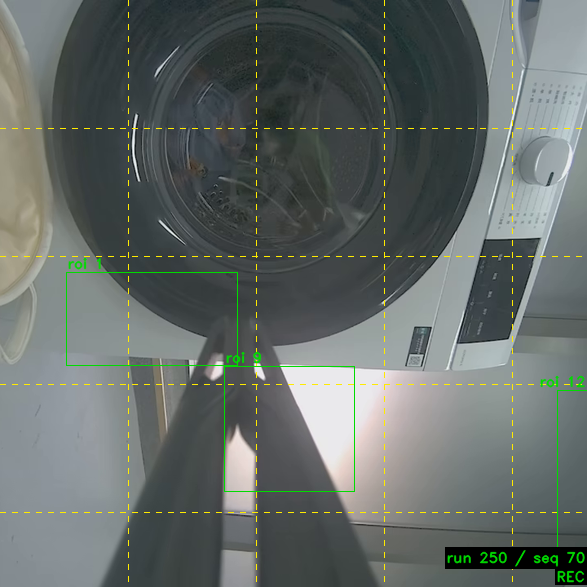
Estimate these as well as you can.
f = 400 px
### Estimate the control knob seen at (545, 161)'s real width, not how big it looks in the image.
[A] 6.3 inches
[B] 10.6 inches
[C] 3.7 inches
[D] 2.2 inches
D

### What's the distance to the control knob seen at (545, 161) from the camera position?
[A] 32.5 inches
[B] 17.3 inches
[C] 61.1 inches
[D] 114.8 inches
B

